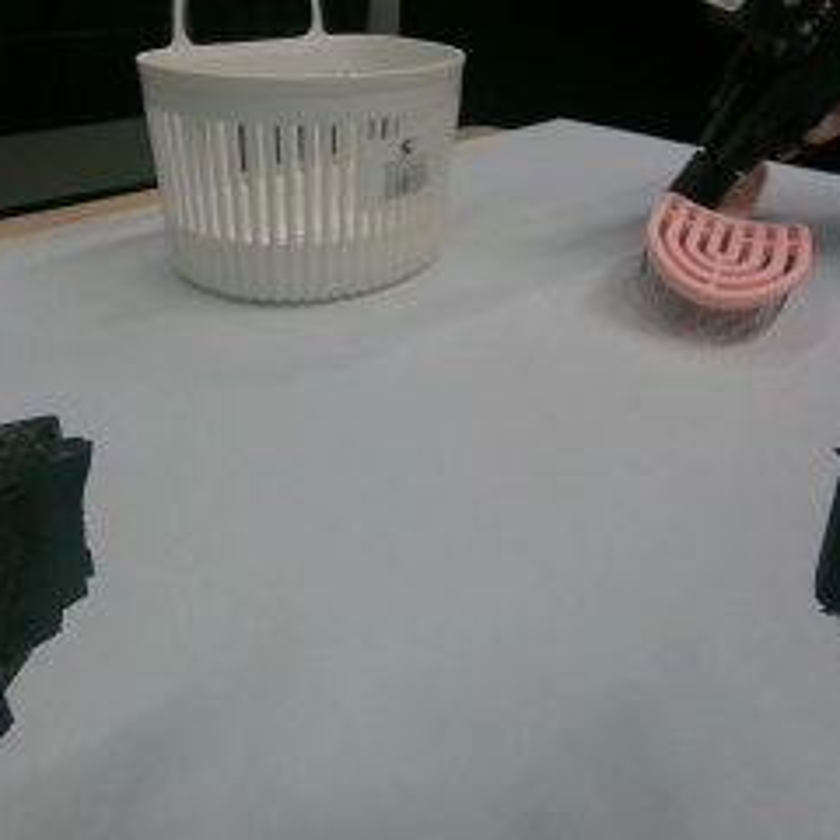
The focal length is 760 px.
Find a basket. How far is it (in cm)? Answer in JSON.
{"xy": [299, 124], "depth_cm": 31.2}
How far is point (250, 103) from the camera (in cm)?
30.7
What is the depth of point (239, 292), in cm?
36.2
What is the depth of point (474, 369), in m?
0.315
